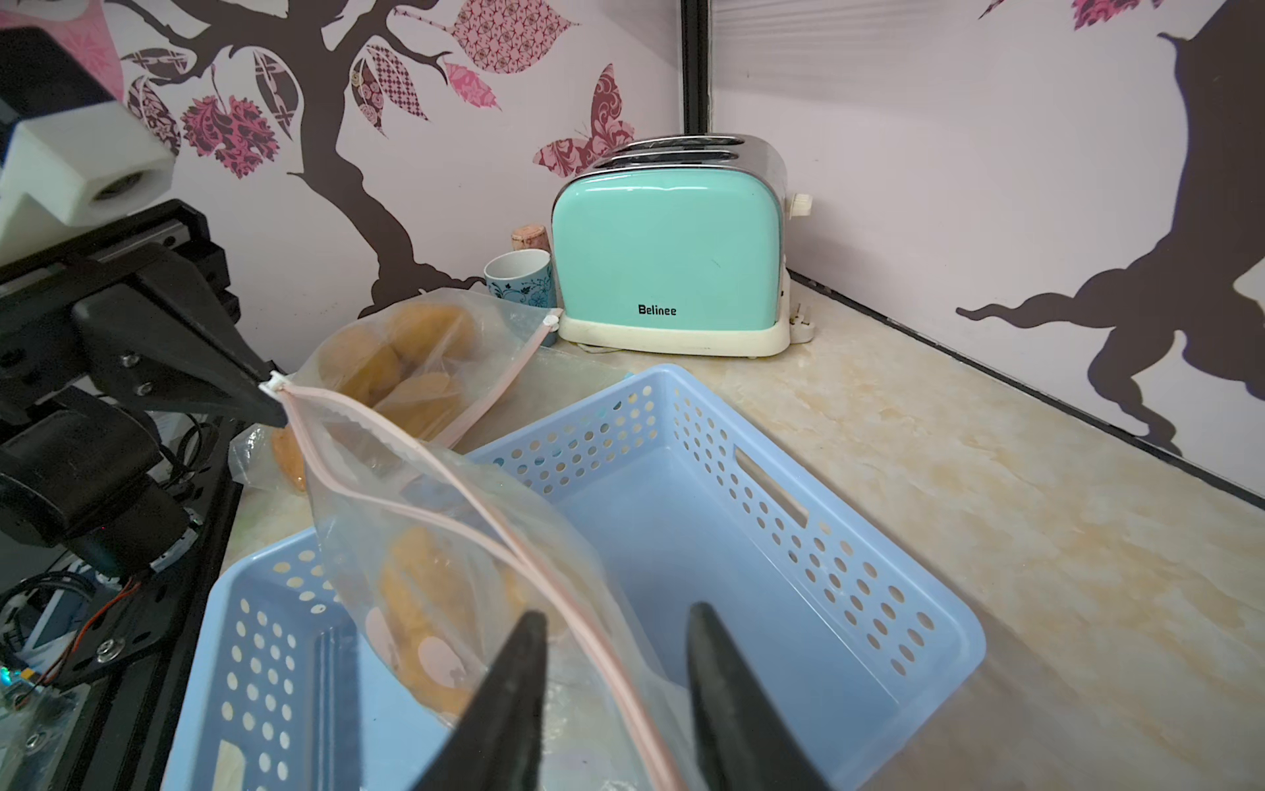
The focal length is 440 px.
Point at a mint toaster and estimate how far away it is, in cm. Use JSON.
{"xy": [669, 221], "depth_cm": 43.5}
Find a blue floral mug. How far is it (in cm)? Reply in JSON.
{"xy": [529, 278], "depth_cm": 50.1}
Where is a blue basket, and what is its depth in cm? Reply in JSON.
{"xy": [705, 517], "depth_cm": 34.9}
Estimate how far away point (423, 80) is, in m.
0.57
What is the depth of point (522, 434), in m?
0.33
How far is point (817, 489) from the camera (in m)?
0.26
